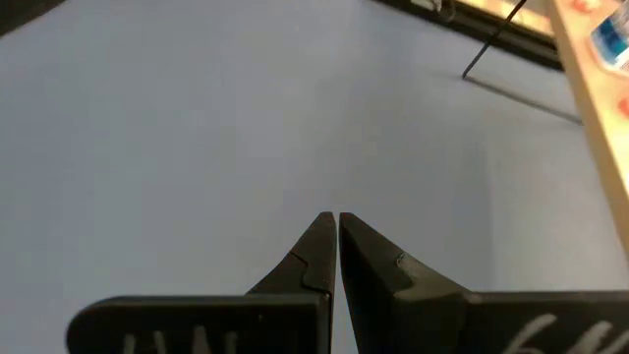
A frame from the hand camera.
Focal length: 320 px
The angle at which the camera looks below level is 56 deg.
